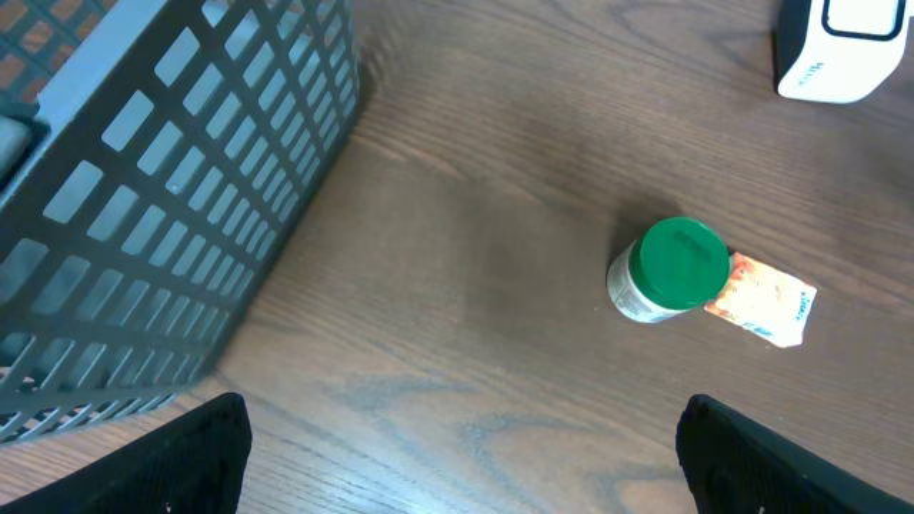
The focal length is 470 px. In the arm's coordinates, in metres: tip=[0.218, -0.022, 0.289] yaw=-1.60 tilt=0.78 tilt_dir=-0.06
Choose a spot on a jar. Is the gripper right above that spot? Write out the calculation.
Jar: at (667, 276)
Spot straight below the gripper: (447, 414)
Offset right in the picture ≈ 0.154 m
Offset up in the picture ≈ 0.096 m
Picture right, in the arm's axes = (cos(yaw), sin(yaw)) = (cos(-1.60), sin(-1.60)) = (-0.029, -1.000)
Picture up, in the arm's axes = (-sin(yaw), cos(yaw)) = (1.000, -0.029)
Move = offset right * picture right + offset up * picture up = 0.154 * (-0.029, -1.000) + 0.096 * (1.000, -0.029) = (0.092, -0.157) m
Goal = tip + move = (0.218, -0.022) + (0.092, -0.157) = (0.310, -0.179) m
Length of the move = sqrt(0.092^2 + (-0.157)^2) = 0.182 m
Lined up (within 0.02 m)? 0.182 >= 0.02, so no
